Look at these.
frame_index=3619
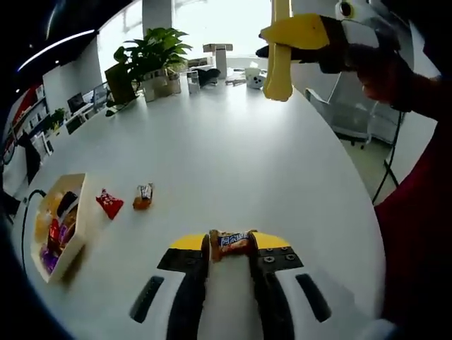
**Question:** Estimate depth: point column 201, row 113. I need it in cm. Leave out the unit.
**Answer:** 34.9

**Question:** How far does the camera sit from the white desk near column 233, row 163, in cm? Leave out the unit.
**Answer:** 20.4

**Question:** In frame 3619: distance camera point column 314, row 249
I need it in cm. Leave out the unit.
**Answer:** 11.0

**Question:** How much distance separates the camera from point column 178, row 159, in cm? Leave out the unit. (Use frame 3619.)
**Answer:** 21.7

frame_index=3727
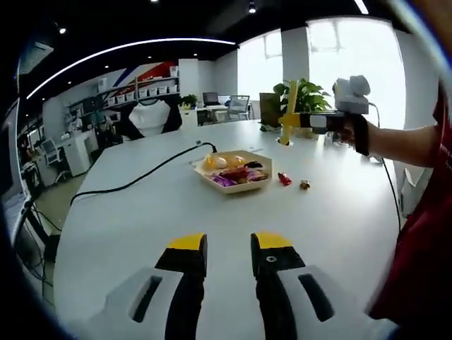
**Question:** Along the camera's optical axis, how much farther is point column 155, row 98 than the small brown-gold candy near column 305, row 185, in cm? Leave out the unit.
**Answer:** 347.0

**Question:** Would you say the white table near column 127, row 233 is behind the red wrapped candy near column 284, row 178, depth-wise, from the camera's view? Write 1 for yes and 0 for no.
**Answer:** 0

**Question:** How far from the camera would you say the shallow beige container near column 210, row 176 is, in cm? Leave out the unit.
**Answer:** 36.7

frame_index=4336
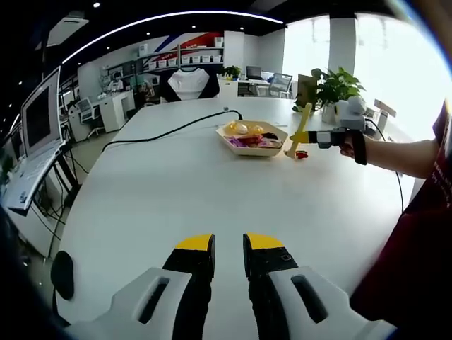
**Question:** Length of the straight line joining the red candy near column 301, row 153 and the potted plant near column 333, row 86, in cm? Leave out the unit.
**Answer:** 61.8

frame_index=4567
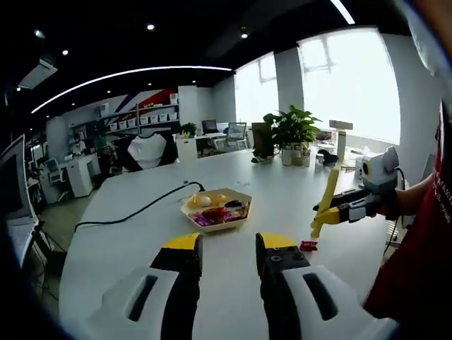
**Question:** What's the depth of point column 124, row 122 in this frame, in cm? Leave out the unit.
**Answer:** 365.4

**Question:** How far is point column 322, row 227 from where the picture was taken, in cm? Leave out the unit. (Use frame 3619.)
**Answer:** 12.5

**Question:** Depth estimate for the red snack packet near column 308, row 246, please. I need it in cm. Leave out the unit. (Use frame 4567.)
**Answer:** 25.7

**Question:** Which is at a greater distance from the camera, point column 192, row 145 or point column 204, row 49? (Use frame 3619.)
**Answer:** point column 204, row 49

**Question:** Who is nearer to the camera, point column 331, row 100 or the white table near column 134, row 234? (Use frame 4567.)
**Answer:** white table near column 134, row 234

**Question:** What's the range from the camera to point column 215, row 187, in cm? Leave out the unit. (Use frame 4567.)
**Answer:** 61.6

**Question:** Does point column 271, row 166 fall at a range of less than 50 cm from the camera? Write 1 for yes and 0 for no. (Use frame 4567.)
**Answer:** 0

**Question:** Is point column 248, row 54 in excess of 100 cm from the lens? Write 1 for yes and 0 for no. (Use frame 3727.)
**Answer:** 1

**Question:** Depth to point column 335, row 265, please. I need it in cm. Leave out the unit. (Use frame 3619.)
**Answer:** 9.1

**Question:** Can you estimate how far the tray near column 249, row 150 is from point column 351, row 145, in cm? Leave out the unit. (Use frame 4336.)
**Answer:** 24.6

